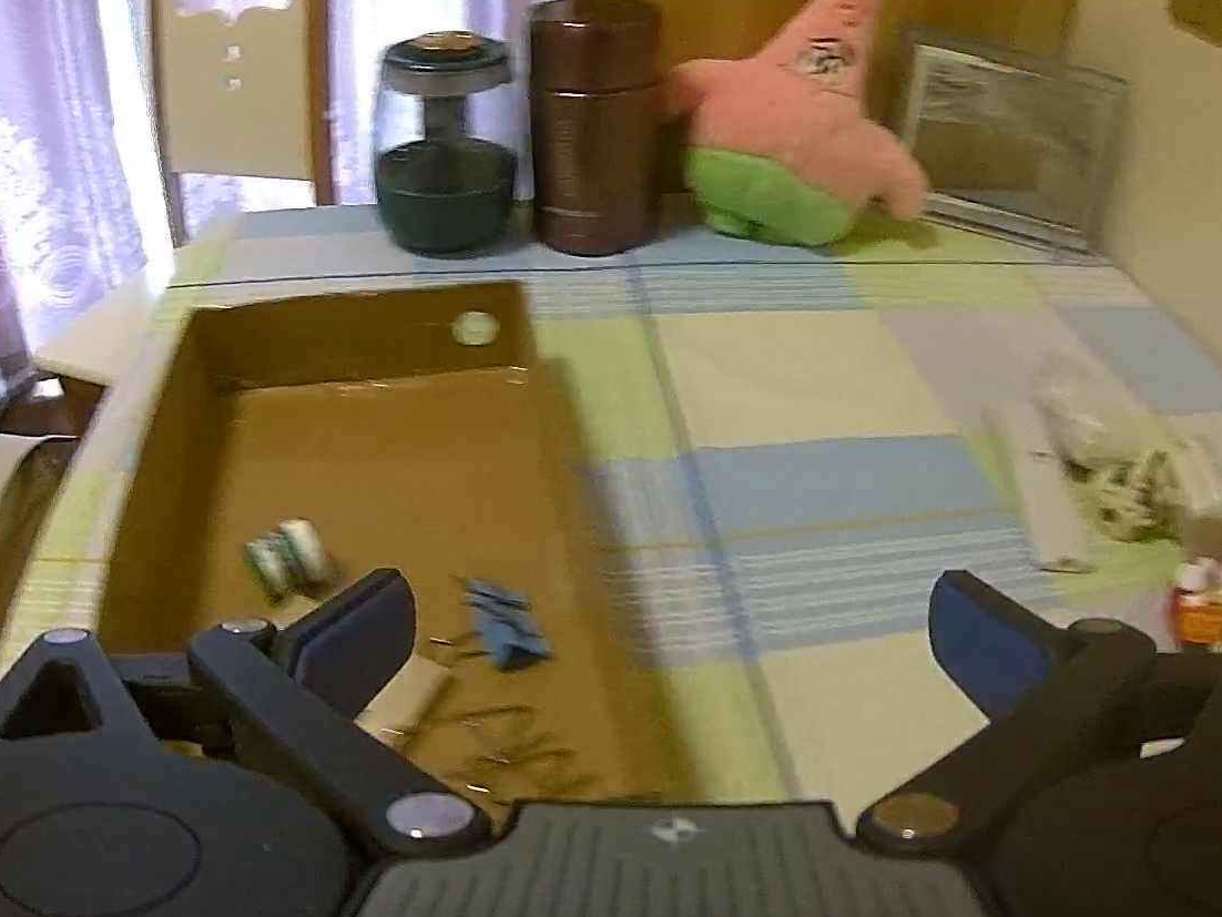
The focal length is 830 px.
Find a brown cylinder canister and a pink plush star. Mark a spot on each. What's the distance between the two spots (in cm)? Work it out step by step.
Brown cylinder canister: pixel (594, 123), depth ≈ 60.2 cm
Pink plush star: pixel (808, 118), depth ≈ 61.5 cm
Gap in the image plane ≈ 16.4 cm
Depth gap = 61.5 − 60.2 = 1.3 cm
Straight-line distance = √(gap in the image plane² + depth gap²) = √(16.4² + 1.3²) = 16.5 cm
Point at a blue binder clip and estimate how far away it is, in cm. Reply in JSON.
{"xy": [506, 617], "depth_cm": 36.0}
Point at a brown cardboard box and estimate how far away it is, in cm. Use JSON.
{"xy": [387, 350], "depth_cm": 49.4}
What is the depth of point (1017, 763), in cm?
6.6
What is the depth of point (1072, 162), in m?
0.684
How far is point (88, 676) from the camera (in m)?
0.070
